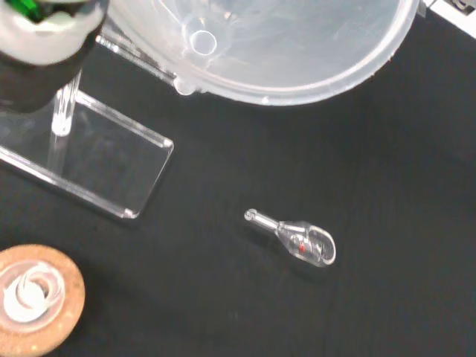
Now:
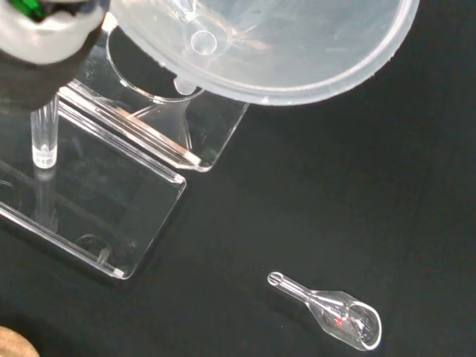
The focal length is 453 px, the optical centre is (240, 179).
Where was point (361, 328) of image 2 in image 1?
[319, 249]
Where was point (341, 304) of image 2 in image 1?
[303, 230]
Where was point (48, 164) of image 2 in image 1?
[64, 132]
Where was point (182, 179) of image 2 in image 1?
[170, 143]
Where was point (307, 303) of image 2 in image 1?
[276, 233]
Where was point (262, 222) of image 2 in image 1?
[235, 174]
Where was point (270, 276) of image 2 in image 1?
[246, 213]
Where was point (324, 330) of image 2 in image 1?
[291, 252]
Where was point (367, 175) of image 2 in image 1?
[315, 138]
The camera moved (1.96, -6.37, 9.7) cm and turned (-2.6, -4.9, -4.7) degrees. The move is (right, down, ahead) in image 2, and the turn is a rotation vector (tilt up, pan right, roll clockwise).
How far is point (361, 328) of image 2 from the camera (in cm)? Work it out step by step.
Same point in image 1: (319, 249)
Lens distortion: small
With the camera's turn undone = (319, 249) rotated by (2.6, 4.9, 4.7) degrees = (354, 237)
Disparity in y = 237 - 328 = -91 px
Pixels from centre = 237 - 179 = 58 px
Depth = (focal length · move down - pixels from centre · move ahead) / disparity = (453 · (-6.37) - 58 · 9.7) / (-91) = (-2885.61 - 562.6) / (-91) = -3448.21 / (-91) = 37.9 cm
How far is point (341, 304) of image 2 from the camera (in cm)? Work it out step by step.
Same point in image 1: (303, 230)
Lens distortion: small
With the camera's turn undone = (303, 230) rotated by (2.6, 4.9, 4.7) degrees = (339, 217)
Disparity in y = 217 - 304 = -87 px
Pixels from centre = 217 - 179 = 38 px
Depth = (focal length · move down - pixels from centre · move ahead) / disparity = (453 · (-6.37) - 38 · 9.7) / (-87) = (-2885.61 - 368.6) / (-87) = -3254.21 / (-87) = 37.4 cm
